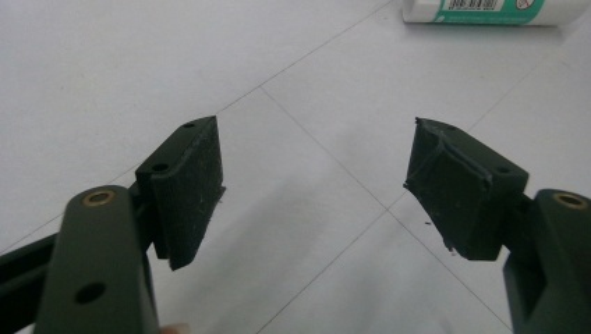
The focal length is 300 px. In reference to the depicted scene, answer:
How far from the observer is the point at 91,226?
0.064 meters

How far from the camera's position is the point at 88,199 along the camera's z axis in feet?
0.240

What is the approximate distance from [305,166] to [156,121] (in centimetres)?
8.0

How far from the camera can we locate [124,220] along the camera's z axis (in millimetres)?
66

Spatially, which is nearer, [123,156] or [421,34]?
[123,156]

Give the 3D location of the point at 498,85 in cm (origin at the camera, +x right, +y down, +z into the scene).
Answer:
(11.3, -4.6, 16.7)

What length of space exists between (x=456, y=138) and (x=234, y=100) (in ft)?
0.360

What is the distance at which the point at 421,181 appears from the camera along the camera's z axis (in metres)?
0.102

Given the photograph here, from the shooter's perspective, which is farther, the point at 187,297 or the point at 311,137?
the point at 311,137

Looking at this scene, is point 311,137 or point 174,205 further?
point 311,137

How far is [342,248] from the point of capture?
12.7 centimetres

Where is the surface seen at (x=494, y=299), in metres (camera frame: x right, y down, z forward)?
(0.079, 0.053, 0.119)

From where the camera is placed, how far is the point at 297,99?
0.528 ft

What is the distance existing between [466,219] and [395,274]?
2.02 inches

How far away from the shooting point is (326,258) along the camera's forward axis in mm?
126

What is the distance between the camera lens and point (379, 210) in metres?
0.135

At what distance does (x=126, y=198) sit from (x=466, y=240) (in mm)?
89
